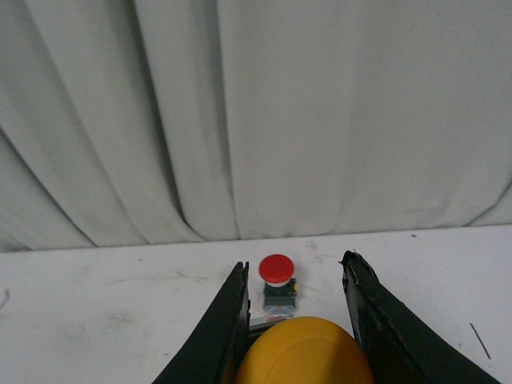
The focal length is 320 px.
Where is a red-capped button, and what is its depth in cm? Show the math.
Pixel: (276, 267)
Edges: (259, 269), (294, 269)
Size in pixels = 294 − 259 = 35 px
Actual size ≈ 3.6 cm
Depth = focal length × actual size / size in pixels = 320 × 3.6 / 35 = 32.9 cm
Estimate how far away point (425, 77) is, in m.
0.295
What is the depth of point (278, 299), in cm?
35.1
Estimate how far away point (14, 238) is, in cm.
48.1
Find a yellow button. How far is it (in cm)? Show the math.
Pixel: (302, 350)
Edges: (249, 350), (362, 350)
Size in pixels = 362 − 249 = 113 px
Actual size ≈ 2.7 cm
Depth = focal length × actual size / size in pixels = 320 × 2.7 / 113 = 7.6 cm
